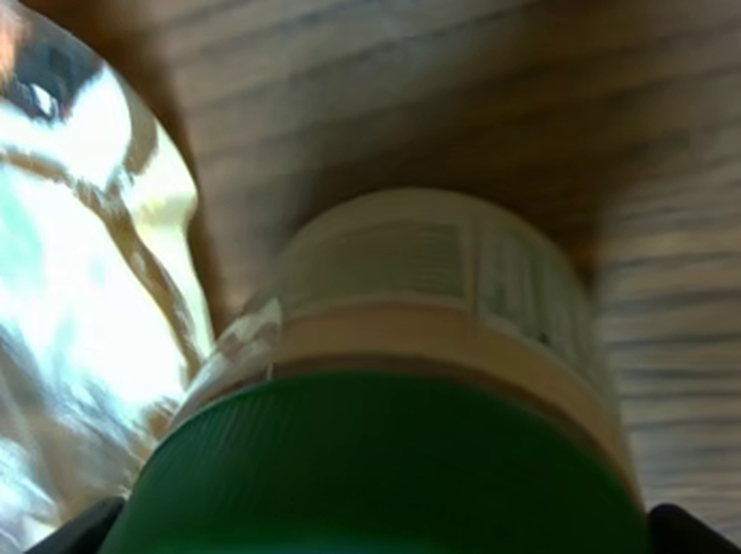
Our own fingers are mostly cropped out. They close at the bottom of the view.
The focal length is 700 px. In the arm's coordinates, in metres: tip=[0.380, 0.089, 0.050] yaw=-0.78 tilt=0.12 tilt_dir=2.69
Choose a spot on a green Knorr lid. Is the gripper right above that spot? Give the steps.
Green Knorr lid: pixel (374, 525)
Where the gripper would land: (441, 327)
Offset right in the image ≈ 0.001 m
Offset up in the image ≈ 0.028 m, after correcting for the viewing angle (in raw pixels, the point is below the landing spot)
Image right, in the arm's axes = (cos(yaw), sin(yaw)) = (cos(-0.78), sin(-0.78)) = (0.711, -0.703)
Image up, in the arm's axes = (-sin(yaw), cos(yaw)) = (0.703, 0.711)
Move = offset right × image right + offset up × image up = 0.001 × (0.711, -0.703) + 0.028 × (0.703, 0.711) = (0.020, 0.019) m
Goal = tip + move = (0.380, 0.089) + (0.020, 0.019) = (0.400, 0.108) m
Length of the move = √(0.020² + 0.019²) = 0.028 m
Lined up (within 0.02 m)? 0.028 ≥ 0.02, so no
